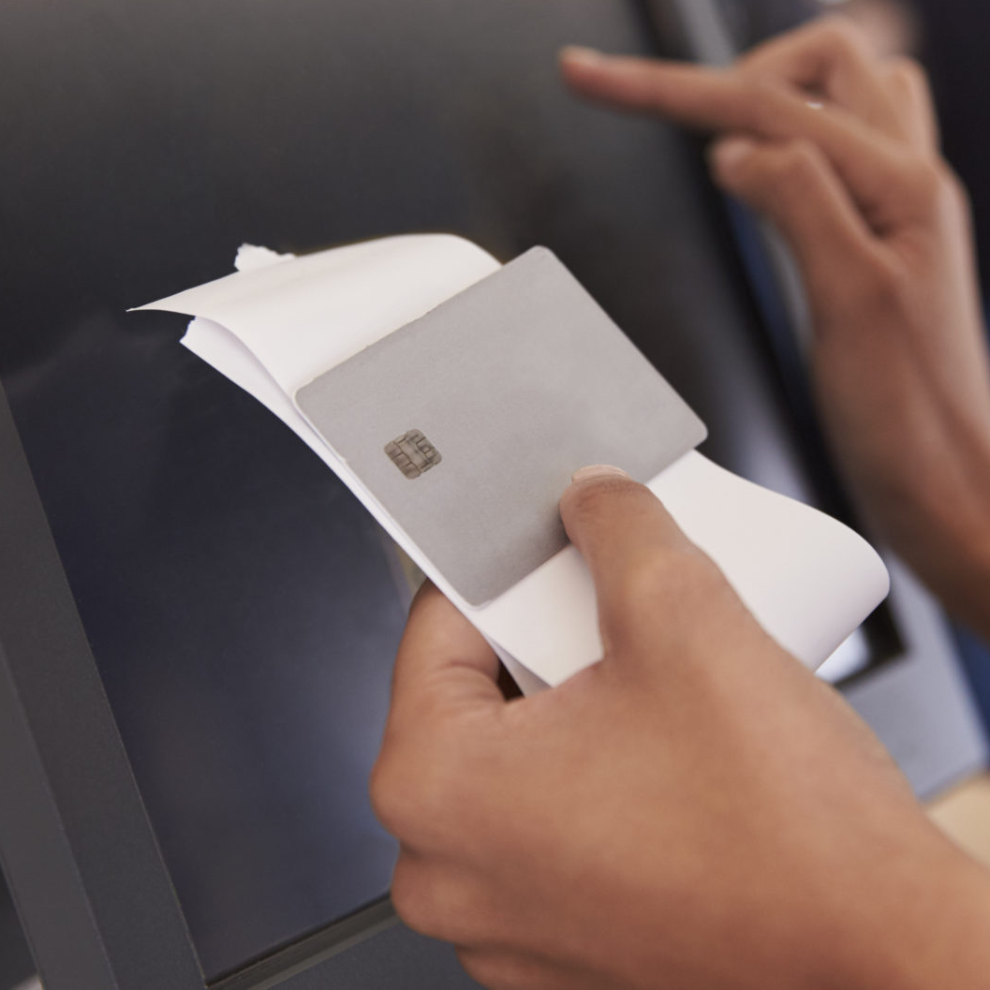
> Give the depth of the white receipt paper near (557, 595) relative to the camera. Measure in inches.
15.1 inches
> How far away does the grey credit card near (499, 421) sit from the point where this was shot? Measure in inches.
15.5 inches
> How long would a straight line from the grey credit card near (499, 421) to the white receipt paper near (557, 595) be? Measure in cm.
3.7 centimeters
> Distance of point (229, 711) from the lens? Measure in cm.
39.9 centimeters
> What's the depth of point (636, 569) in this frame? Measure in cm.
36.4 centimeters
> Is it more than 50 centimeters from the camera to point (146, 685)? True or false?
false
